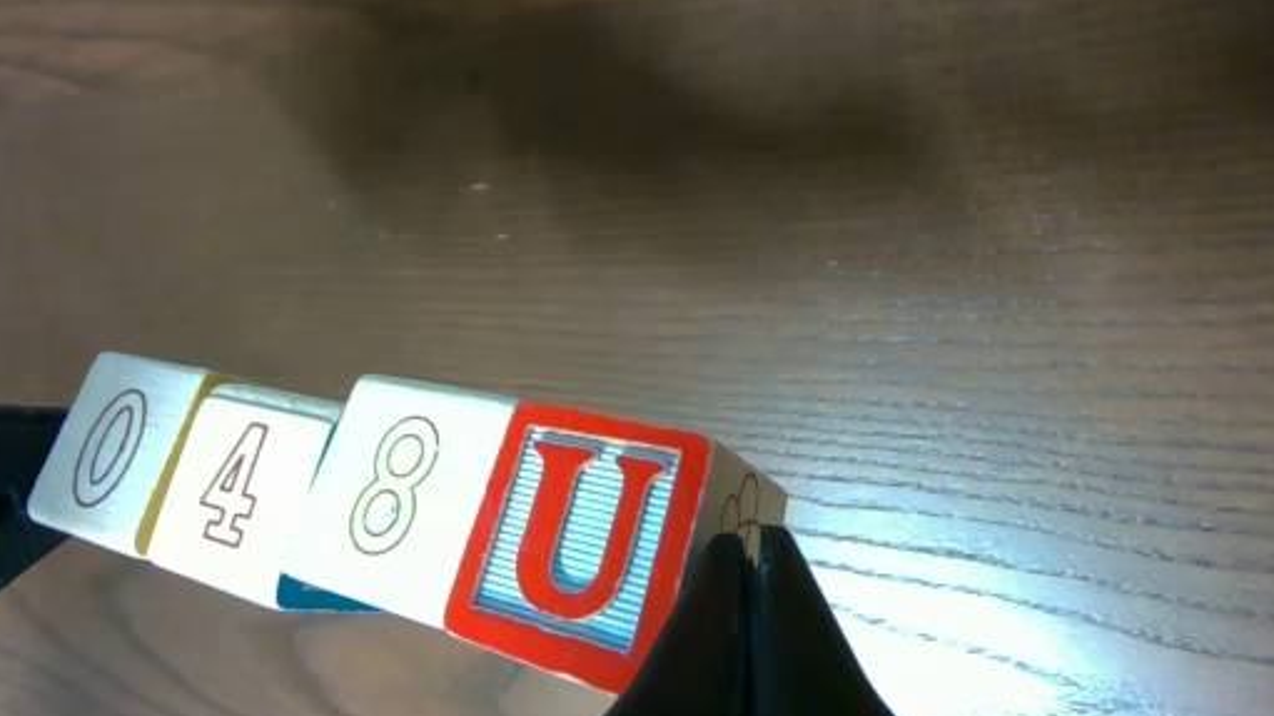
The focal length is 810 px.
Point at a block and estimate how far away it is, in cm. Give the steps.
Position in the image: (415, 445)
Opposite edges: (362, 601), (432, 385)
Apparent size = √((432 − 362)² + (601 − 385)²) = 227 px
Real size ≈ 2.8 cm
Distance from the camera = focal length × real size / apparent size = 810 × 2.8 / 227 = 10.0 cm
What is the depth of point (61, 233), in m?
0.35
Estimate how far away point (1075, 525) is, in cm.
18.7
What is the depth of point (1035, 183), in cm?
18.8
